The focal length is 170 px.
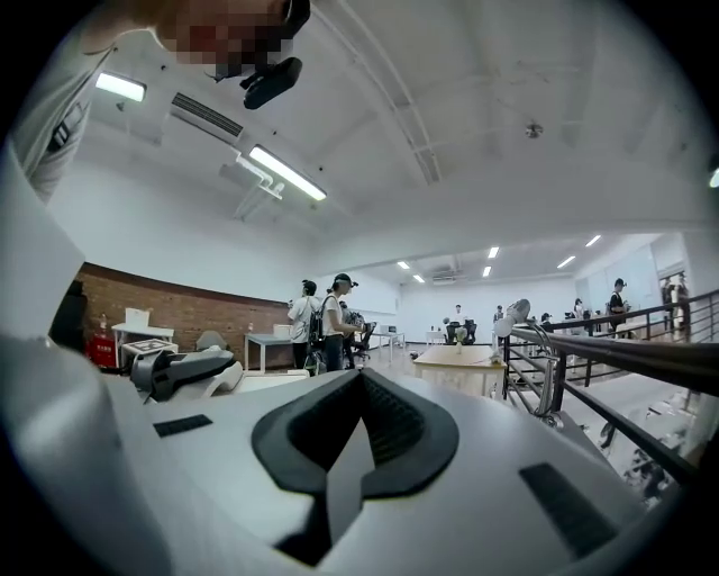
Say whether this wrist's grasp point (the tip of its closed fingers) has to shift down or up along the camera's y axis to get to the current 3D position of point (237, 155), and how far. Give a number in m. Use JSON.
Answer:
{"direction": "up", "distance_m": 1.523}

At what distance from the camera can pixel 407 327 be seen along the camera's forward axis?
619.3cm

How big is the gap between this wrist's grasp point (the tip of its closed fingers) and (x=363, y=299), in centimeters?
545.9

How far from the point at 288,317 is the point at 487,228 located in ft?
13.04

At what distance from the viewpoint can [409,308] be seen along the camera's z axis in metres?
6.23

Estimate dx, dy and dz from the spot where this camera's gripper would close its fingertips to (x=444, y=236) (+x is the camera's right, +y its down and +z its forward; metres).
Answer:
(1.254, -0.782, 2.258)

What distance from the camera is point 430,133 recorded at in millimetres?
1742

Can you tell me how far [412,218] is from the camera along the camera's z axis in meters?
2.67

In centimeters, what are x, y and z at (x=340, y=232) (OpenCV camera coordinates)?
(-45.2, -113.6, 354.4)

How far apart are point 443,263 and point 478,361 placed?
4.71m

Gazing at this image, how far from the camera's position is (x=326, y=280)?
425.1cm

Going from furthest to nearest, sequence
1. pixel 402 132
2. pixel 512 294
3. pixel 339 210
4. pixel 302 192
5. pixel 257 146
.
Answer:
pixel 512 294 → pixel 339 210 → pixel 302 192 → pixel 402 132 → pixel 257 146

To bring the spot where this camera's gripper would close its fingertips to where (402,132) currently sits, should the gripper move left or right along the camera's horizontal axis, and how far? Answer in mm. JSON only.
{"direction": "right", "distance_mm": 539}

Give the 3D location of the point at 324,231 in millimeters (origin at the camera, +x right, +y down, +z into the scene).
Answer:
(-887, -1261, 3817)

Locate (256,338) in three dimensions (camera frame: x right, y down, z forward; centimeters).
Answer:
(-172.7, 87.2, 245.1)

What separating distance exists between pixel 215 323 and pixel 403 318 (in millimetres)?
5742

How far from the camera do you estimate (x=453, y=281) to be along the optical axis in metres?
5.59

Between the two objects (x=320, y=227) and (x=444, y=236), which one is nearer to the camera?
(x=444, y=236)

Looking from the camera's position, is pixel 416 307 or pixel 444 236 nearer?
pixel 444 236

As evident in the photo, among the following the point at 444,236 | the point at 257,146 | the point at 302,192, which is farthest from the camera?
the point at 302,192

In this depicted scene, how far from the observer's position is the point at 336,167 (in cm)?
237.5

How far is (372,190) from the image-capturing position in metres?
2.90

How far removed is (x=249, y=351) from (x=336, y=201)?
321.3 cm

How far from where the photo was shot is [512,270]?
466.5 cm

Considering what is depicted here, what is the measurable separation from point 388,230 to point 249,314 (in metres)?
2.98

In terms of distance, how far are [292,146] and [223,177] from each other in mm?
1314

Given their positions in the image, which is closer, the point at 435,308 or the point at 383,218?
the point at 383,218
